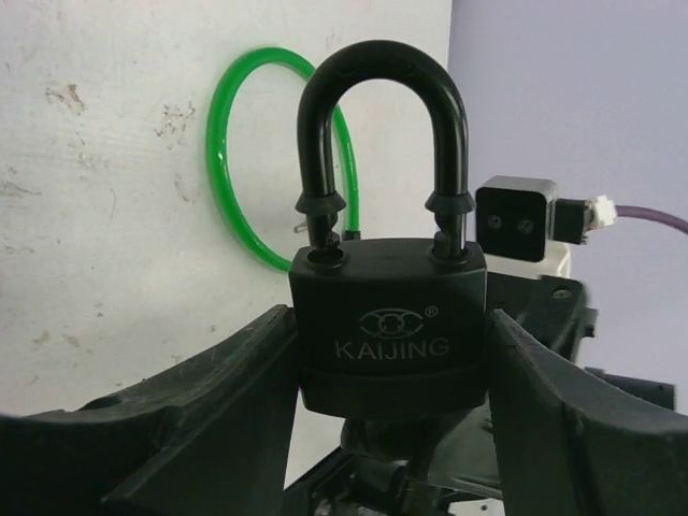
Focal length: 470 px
> Measure the black padlock at 389,292 for me, longest side.
98 mm
> Give me the width of the black padlock at 389,292, please.
42 mm
> How far from the camera would you say the black padlock at 389,292 is?
121 mm
